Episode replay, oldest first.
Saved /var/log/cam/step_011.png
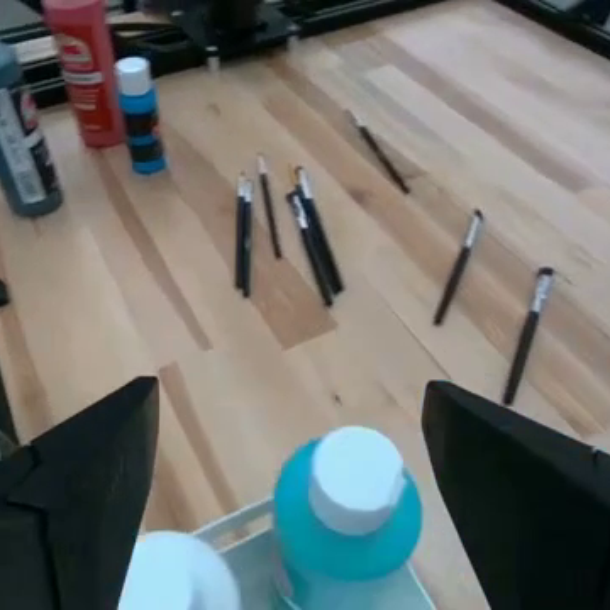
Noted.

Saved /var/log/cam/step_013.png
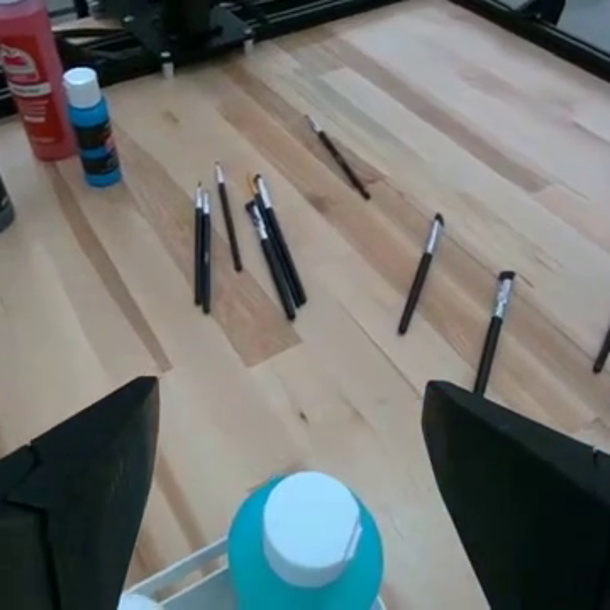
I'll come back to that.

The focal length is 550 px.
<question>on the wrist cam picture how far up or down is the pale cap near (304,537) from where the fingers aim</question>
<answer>0.055 m down.</answer>
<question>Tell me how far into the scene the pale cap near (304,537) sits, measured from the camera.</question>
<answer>Around 0.149 m.</answer>
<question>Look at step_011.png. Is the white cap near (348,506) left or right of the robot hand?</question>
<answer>Right.</answer>
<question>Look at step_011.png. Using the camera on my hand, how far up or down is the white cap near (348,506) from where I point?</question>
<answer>0.051 m down.</answer>
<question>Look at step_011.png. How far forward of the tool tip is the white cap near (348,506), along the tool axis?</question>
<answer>Around 0.030 m.</answer>
